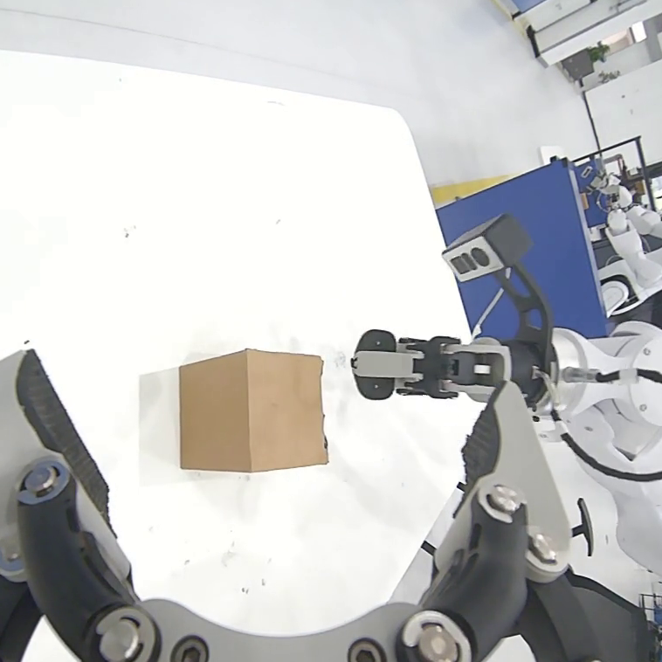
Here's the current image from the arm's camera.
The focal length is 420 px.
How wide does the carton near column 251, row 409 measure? Approximately 109 mm
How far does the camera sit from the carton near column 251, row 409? Approximately 278 mm
